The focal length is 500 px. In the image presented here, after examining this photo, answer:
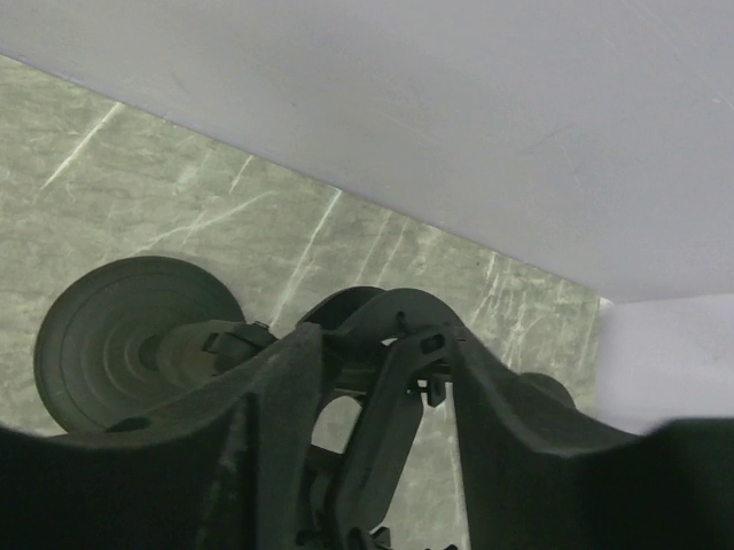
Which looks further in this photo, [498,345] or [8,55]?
[498,345]

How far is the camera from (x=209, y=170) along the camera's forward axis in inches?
12.77

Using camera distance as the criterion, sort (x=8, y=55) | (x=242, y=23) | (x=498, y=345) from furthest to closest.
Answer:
1. (x=498, y=345)
2. (x=8, y=55)
3. (x=242, y=23)

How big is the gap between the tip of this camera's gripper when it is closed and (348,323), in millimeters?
15

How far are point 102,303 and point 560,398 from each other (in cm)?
37.8

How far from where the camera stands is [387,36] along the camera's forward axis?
0.723ft

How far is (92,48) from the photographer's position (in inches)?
10.30

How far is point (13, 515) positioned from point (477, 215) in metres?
0.371

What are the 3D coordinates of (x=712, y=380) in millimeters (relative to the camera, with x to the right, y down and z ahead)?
(326, 100, 446)

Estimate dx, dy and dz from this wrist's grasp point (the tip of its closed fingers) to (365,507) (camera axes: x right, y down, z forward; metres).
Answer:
(-0.004, 0.053, 0.004)

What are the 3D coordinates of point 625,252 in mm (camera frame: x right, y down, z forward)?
(222, -19, 411)

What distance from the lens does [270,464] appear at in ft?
0.335

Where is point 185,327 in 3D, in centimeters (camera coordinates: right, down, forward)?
(-9.9, 2.8, 27.8)

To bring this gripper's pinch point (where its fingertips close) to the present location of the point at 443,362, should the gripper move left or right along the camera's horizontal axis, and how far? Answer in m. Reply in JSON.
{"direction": "right", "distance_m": 0.022}

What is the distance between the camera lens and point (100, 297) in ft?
0.881

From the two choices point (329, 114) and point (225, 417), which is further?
point (329, 114)

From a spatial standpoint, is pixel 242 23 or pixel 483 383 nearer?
pixel 483 383

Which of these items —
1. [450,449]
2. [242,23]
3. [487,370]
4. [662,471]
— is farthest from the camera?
[450,449]

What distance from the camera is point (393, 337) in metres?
0.170

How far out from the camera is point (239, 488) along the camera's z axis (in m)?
0.083

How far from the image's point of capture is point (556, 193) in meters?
0.334

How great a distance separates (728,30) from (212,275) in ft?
0.921

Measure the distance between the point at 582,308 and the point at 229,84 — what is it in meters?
0.406

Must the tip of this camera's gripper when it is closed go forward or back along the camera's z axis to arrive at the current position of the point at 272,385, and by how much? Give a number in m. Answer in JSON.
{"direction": "back", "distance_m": 0.047}

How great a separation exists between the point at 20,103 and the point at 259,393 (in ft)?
0.888

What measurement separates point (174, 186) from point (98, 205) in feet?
0.143

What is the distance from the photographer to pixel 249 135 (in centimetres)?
32.3
